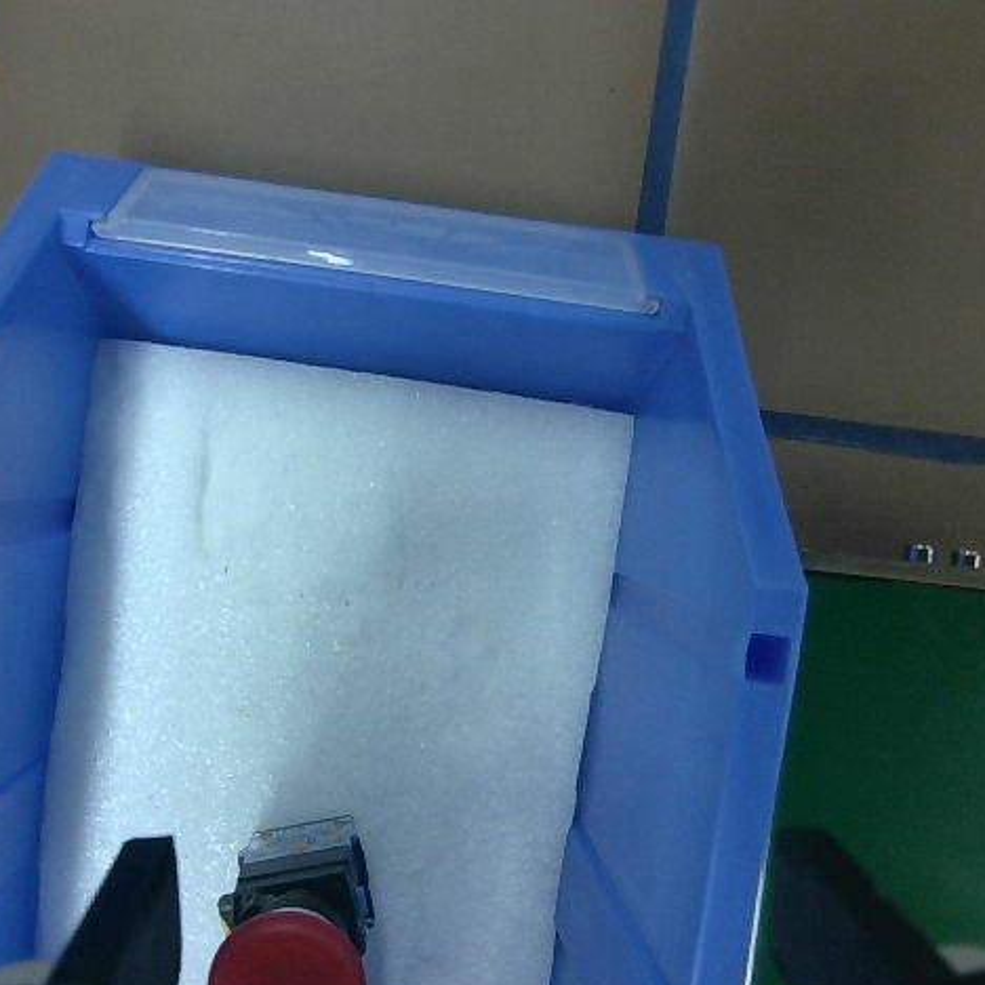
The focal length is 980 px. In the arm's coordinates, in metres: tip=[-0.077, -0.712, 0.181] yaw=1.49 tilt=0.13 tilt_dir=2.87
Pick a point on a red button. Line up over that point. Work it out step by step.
Red button: pixel (287, 958)
Where the gripper would land: (425, 694)
Offset right in the picture ≈ -0.038 m
Offset up in the picture ≈ -0.050 m
Picture right, in the arm's axes = (cos(yaw), sin(yaw)) = (cos(1.49), sin(1.49)) = (0.081, 0.997)
Picture up, in the arm's axes = (-sin(yaw), cos(yaw)) = (-0.997, 0.081)
Move = offset right · picture right + offset up · picture up = -0.038 · (0.081, 0.997) + (-0.050) · (-0.997, 0.081) = (0.047, -0.042) m
Goal = tip + move = (-0.077, -0.712) + (0.047, -0.042) = (-0.030, -0.754) m
Distance to move = √(0.047² + (-0.042)²) = 0.063 m
Lined up before moving (within 0.02 m)? 0.063 ≥ 0.02, so no
